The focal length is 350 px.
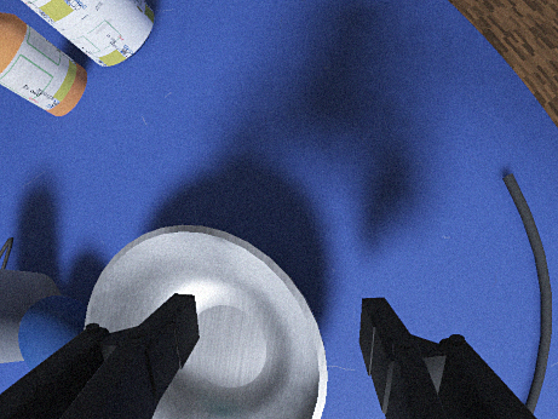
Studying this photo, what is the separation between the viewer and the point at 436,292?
0.161 metres

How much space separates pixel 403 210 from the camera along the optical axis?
6.82 inches

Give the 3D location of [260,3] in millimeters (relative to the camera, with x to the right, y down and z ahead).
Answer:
(-15, -152, 225)

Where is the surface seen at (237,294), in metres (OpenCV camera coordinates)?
(-0.022, 0.046, 0.182)

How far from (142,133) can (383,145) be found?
0.528ft

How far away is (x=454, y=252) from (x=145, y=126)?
0.211 metres

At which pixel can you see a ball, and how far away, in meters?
(50, 327), 0.158 meters

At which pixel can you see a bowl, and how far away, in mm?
(235, 359), 177 mm

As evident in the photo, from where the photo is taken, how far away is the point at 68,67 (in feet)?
0.768

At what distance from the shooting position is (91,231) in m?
0.224

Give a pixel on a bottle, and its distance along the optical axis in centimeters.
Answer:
[19,58], 18.7 centimeters

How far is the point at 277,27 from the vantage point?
0.708ft

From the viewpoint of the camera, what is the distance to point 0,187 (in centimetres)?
26.9

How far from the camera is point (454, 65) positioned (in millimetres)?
179

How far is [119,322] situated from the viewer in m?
0.170

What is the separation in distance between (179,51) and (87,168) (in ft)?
0.370
